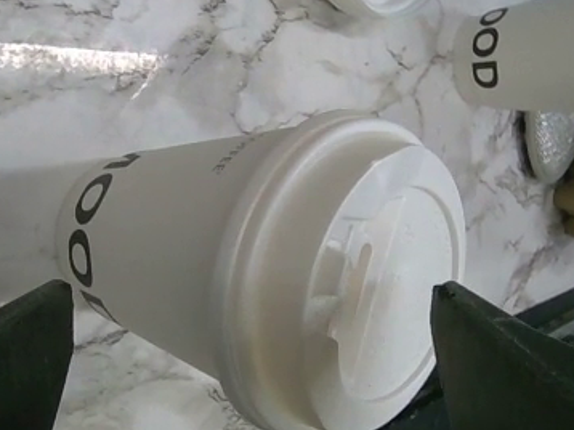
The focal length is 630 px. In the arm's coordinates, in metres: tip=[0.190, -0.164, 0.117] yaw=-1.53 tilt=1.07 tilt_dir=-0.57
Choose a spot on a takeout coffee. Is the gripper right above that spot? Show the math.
Takeout coffee: pixel (291, 273)
Where the gripper would land: (251, 295)
Gap right in the image ≈ -0.005 m (measured in the arm's xy plane; from this camera angle, the point appears right of the landing spot)
Gap up in the image ≈ 0.008 m
Image right, in the arm's axes = (cos(yaw), sin(yaw)) = (cos(-1.53), sin(-1.53)) = (0.041, -0.999)
Image up, in the arm's axes = (-sin(yaw), cos(yaw)) = (0.999, 0.041)
Move = gap right × image right + gap up × image up = -0.005 × (0.041, -0.999) + 0.008 × (0.999, 0.041) = (0.008, 0.005) m
New position = tip + move = (0.190, -0.164) + (0.008, 0.005) = (0.198, -0.159) m
Distance to move = √(0.008² + 0.005²) = 0.009 m
Lined up (within 0.02 m)? 0.009 < 0.02, so yes
